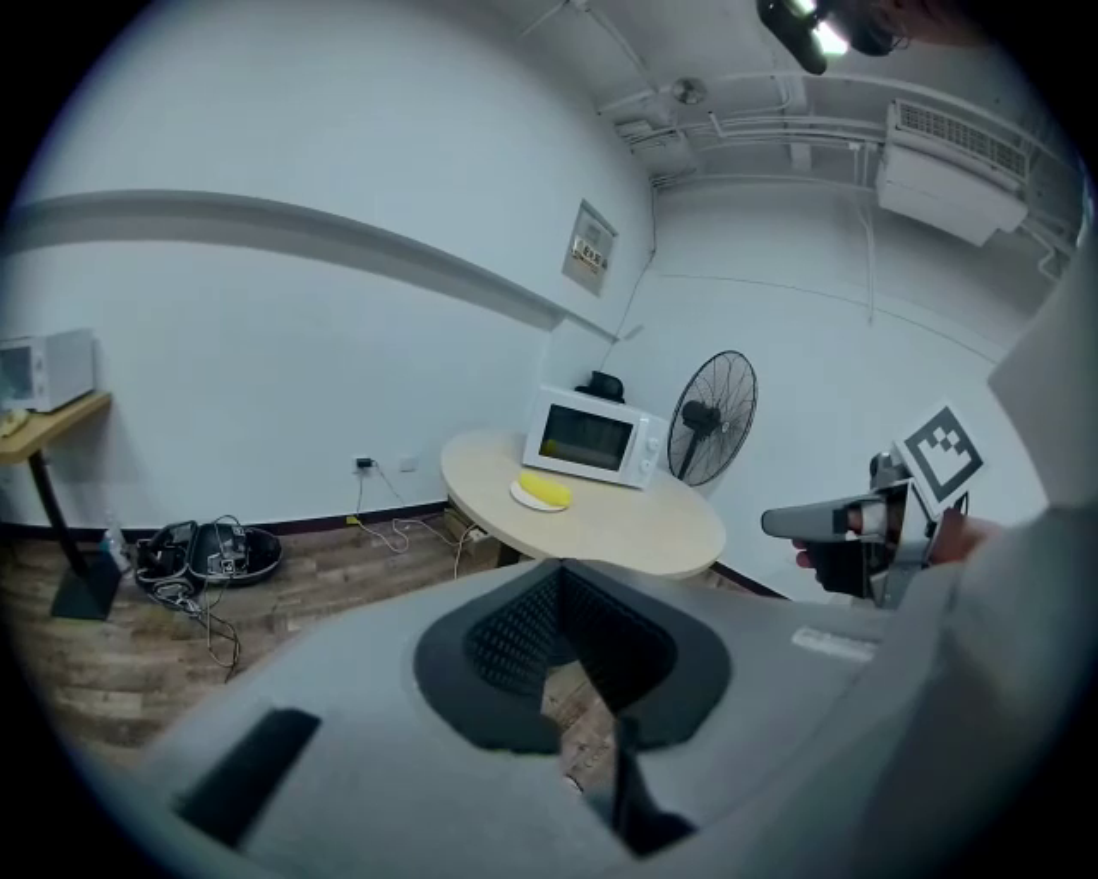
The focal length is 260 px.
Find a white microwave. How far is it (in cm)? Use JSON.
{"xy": [580, 435], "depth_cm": 78.8}
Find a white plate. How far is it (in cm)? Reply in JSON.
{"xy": [520, 493], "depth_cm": 62.1}
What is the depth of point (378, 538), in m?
1.19
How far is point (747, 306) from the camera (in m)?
1.47
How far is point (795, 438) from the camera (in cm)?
131.3
